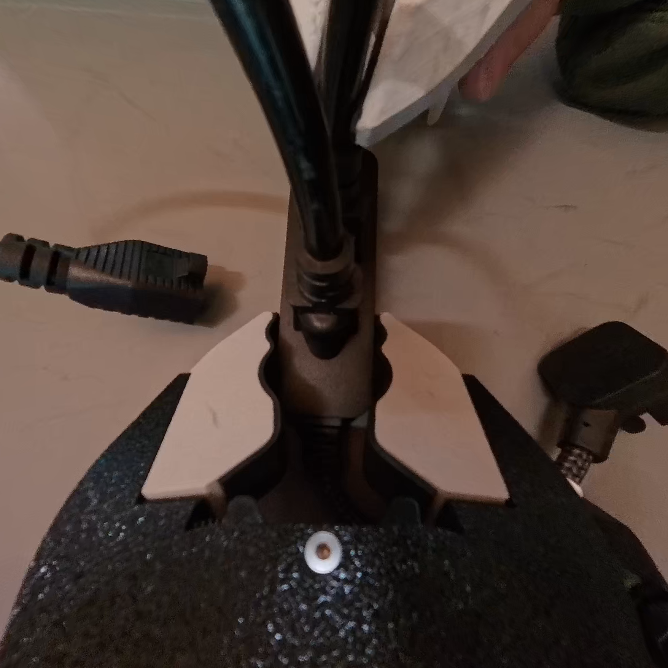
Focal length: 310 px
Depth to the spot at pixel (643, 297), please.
Roughly 15.3 cm.
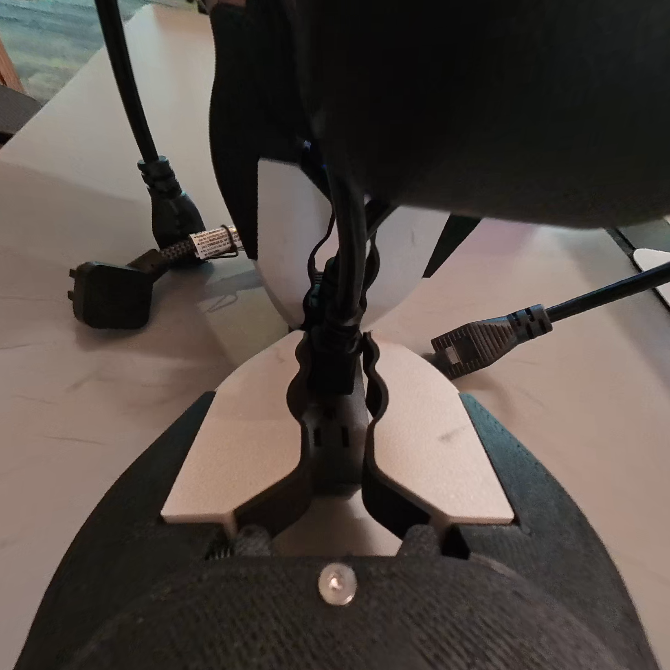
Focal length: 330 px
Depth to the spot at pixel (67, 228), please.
Roughly 23.7 cm.
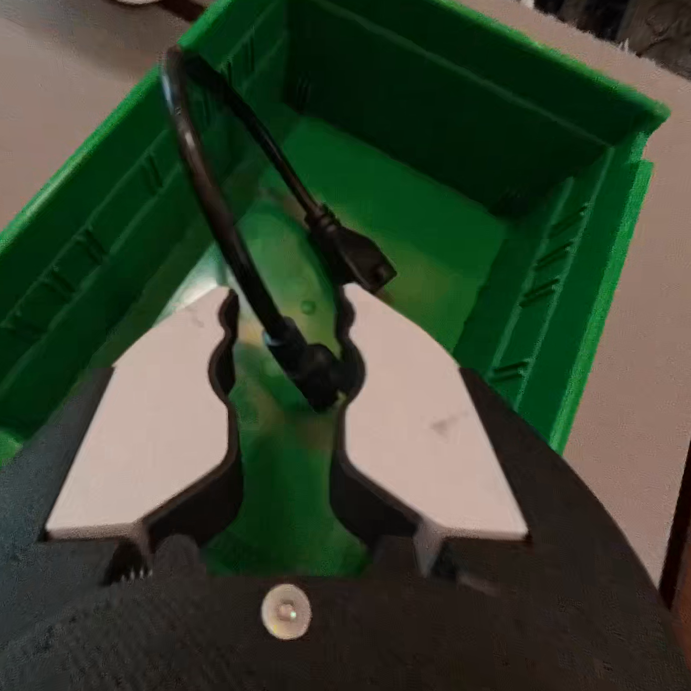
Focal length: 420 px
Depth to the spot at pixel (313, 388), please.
Roughly 17.4 cm.
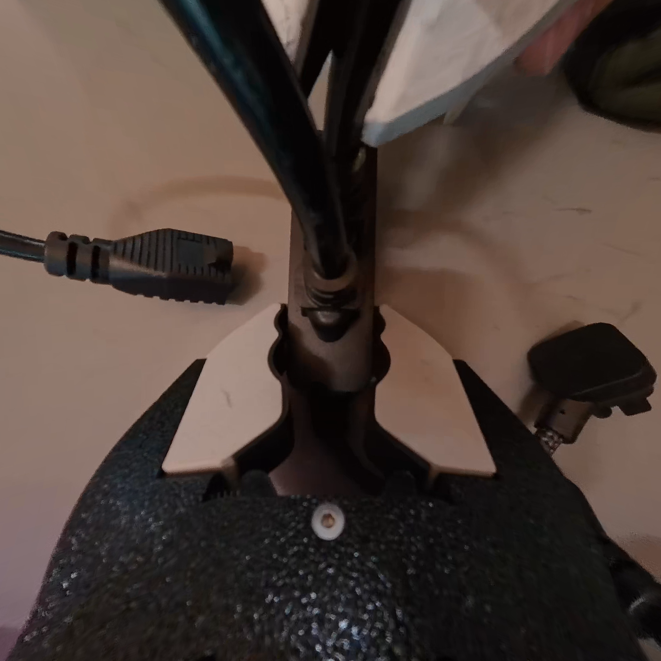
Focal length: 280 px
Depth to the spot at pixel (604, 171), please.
Roughly 14.9 cm.
